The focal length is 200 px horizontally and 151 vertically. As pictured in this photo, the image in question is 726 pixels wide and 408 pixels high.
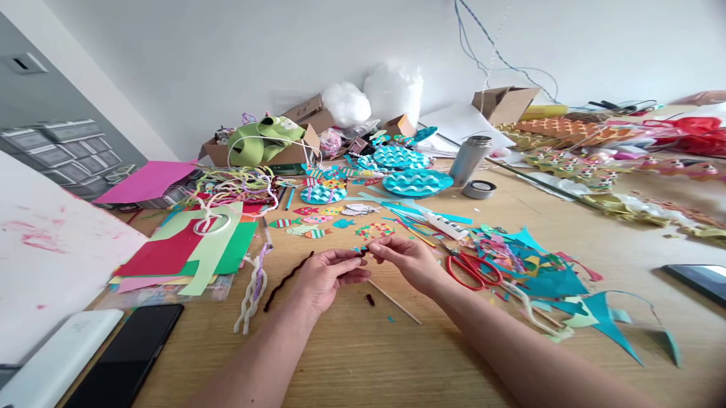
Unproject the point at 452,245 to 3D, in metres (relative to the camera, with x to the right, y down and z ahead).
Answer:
(0.174, 0.109, 0.445)

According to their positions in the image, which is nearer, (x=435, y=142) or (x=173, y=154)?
(x=435, y=142)

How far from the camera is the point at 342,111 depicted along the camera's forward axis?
81.0 centimetres

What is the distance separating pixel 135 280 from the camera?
0.322 metres

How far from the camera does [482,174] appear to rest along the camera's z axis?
2.318 feet

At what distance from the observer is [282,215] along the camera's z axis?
19.63 inches

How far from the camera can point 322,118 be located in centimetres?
80.2

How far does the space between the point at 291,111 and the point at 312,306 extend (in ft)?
3.585

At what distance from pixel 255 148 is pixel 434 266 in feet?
1.587

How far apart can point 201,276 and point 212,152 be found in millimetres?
492

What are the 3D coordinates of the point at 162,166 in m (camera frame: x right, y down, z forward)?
(-0.694, -0.171, 0.556)

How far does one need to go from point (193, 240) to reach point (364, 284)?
0.409 meters

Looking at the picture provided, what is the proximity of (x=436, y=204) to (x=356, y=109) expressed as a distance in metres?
0.688

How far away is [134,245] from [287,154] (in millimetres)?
474

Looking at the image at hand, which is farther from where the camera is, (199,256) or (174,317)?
(199,256)

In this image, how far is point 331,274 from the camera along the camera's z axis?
0.909ft

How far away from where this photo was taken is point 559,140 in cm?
81.7

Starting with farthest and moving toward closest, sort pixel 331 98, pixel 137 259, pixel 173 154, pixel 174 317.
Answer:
pixel 173 154
pixel 331 98
pixel 137 259
pixel 174 317

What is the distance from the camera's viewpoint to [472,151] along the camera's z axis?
558 mm

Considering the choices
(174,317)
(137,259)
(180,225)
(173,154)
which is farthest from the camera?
(173,154)

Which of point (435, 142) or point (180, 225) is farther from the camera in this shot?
point (435, 142)

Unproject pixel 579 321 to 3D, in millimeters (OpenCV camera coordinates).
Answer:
(289, 211, 344)

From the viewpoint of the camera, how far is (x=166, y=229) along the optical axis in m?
0.430
